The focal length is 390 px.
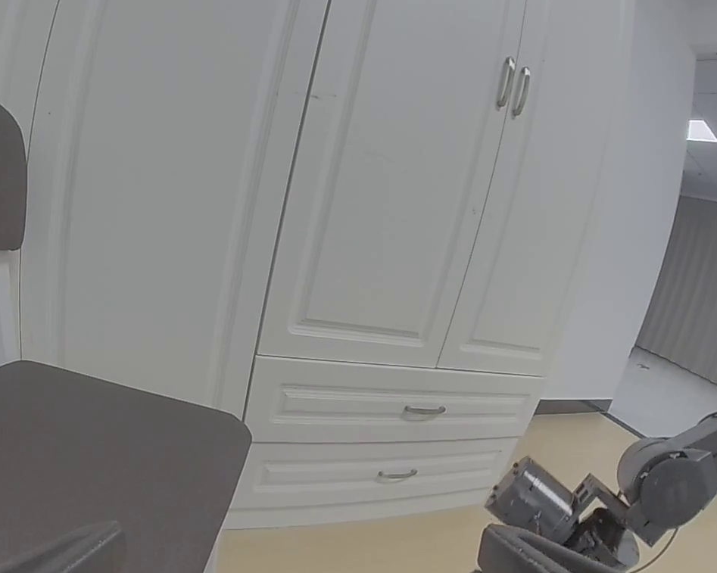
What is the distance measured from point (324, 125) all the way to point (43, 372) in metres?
0.560

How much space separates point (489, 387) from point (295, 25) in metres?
0.850

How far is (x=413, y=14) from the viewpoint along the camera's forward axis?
63.1 centimetres

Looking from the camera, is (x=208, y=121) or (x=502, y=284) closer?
(x=208, y=121)

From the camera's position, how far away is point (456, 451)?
0.947 metres

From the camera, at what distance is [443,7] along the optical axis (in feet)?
2.131

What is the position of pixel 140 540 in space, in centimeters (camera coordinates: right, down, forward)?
(-16.3, 19.4, 23.0)

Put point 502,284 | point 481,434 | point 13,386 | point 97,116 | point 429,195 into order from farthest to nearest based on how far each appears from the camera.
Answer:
point 481,434 > point 502,284 > point 429,195 > point 97,116 > point 13,386

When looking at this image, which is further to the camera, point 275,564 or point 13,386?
point 275,564

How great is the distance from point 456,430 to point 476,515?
35.3 cm

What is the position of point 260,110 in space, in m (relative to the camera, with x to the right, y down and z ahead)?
(-0.143, -0.274, 0.569)

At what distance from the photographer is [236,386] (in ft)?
2.169

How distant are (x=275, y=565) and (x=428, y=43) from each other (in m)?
1.063

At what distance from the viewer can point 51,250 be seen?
47.8 cm

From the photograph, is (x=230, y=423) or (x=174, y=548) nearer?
(x=174, y=548)

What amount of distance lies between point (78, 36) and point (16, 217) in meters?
0.277

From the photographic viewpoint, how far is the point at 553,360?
1.018 m

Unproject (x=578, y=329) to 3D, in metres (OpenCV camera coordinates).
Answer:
(1.146, 0.196, 1.929)

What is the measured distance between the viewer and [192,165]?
0.547 metres

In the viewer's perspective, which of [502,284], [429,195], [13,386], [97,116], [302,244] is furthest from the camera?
[502,284]

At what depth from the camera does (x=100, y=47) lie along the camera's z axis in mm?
445

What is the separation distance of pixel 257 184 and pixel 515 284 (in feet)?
1.990

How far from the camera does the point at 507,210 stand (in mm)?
821
